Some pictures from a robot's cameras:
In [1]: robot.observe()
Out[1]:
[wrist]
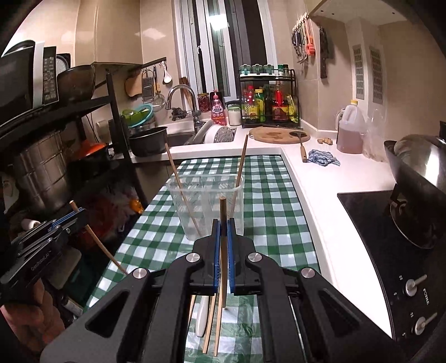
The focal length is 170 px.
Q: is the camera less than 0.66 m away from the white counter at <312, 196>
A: yes
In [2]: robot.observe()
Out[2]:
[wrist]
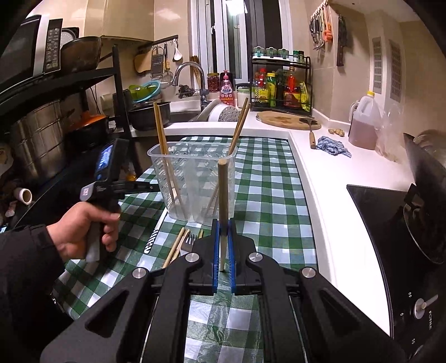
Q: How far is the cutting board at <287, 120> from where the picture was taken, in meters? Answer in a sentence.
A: The cutting board at <287, 120> appears at a camera distance of 0.749 m.
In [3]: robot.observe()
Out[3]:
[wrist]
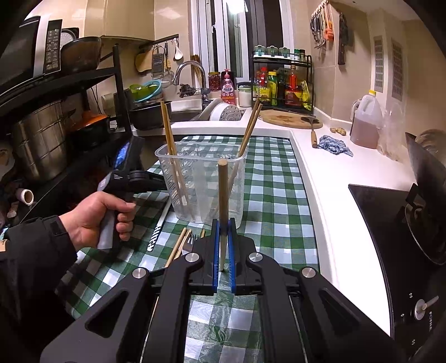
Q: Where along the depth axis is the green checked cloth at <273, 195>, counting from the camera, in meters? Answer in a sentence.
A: The camera sees the green checked cloth at <273, 195> at a depth of 0.401 m.
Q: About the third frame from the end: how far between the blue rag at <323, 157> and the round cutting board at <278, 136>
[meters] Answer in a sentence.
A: The distance of the blue rag at <323, 157> from the round cutting board at <278, 136> is about 0.333 m.
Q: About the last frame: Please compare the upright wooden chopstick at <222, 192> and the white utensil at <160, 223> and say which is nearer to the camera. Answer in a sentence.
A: The upright wooden chopstick at <222, 192> and the white utensil at <160, 223> differ in depth, and the closer of them is the upright wooden chopstick.
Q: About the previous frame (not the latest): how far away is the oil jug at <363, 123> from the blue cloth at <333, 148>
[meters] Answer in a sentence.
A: Going straight from the blue cloth at <333, 148> to the oil jug at <363, 123> covers 0.239 m.
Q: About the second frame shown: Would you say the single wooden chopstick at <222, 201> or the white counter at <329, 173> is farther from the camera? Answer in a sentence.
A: Comparing the single wooden chopstick at <222, 201> with the white counter at <329, 173>, the object at greater depth is the white counter.
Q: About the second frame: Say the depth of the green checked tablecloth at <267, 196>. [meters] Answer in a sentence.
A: As far as I can tell, the green checked tablecloth at <267, 196> is 0.401 m from the camera.
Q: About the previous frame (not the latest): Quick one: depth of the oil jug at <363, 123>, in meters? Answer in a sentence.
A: The camera is separated from the oil jug at <363, 123> by 0.480 m.
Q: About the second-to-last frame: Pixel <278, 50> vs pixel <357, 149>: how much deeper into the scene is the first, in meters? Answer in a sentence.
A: The difference in camera distance, pixel <278, 50> minus pixel <357, 149>, is 0.286 m.
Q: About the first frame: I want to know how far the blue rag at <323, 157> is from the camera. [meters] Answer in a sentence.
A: As far as I can tell, the blue rag at <323, 157> is 0.545 m from the camera.
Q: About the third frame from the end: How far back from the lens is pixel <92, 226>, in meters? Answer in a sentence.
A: The distance between the lens and pixel <92, 226> is 0.668 m.
